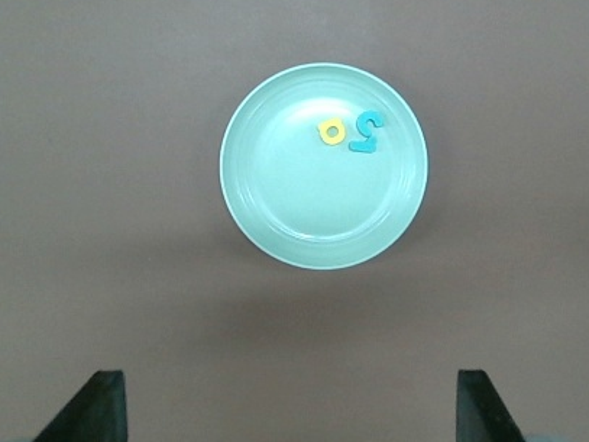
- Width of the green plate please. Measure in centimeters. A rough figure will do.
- 20cm.
